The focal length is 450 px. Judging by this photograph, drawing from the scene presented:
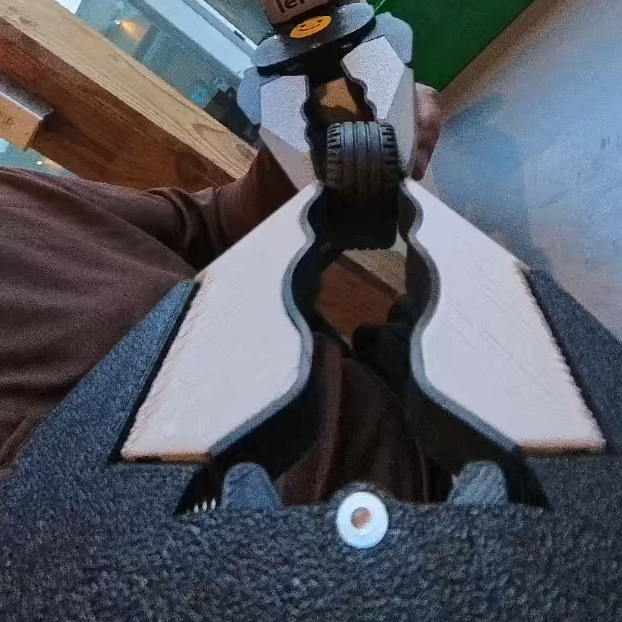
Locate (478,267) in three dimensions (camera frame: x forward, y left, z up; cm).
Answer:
(9.3, -3.7, 1.0)

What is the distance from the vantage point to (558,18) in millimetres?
295

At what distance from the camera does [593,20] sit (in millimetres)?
259

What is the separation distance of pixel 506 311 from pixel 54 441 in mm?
76

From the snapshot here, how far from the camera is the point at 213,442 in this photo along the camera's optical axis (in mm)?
70

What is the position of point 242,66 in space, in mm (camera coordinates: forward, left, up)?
(4469, 691, 2612)

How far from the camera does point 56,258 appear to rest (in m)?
0.374

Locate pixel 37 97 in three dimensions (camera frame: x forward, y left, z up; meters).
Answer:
(0.731, 0.430, 0.354)

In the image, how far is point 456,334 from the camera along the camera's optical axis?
0.081m

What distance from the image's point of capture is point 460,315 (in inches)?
3.30

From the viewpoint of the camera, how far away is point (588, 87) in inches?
9.33

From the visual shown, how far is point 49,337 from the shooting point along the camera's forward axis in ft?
1.108

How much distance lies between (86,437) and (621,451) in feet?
0.247

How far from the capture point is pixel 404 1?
1.141 feet

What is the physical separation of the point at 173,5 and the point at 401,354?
5.205 m

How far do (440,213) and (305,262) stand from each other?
0.125 ft
